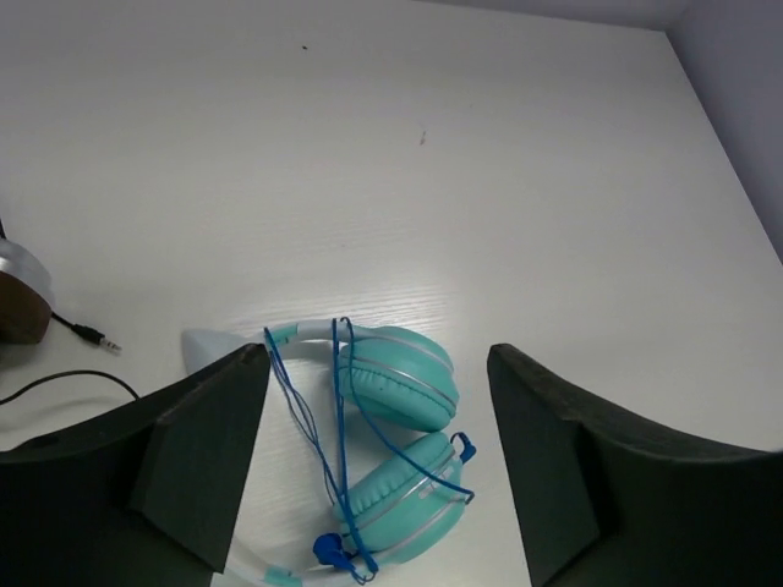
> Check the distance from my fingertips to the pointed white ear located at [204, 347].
Estimated at 22.9 centimeters.
